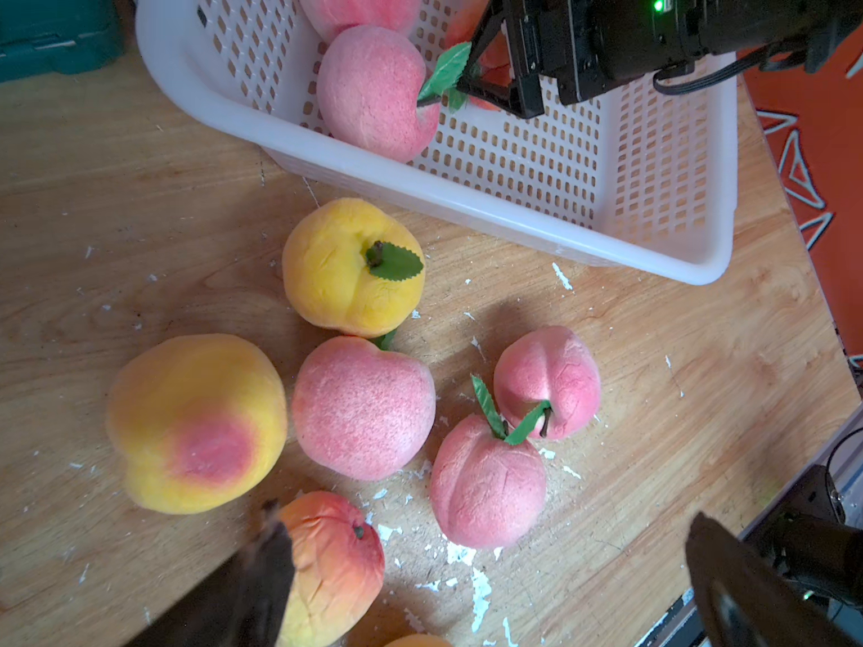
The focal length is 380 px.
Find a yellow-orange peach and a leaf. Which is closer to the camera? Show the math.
Yellow-orange peach: pixel (196, 399), depth ≈ 16.5 cm
Leaf: pixel (484, 397), depth ≈ 24.1 cm
Depths: 16.5 < 24.1
Closer to the camera: yellow-orange peach
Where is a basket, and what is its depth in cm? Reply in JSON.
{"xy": [604, 181], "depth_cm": 36.3}
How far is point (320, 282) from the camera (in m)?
0.198
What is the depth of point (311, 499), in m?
0.207
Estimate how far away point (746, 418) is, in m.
0.406
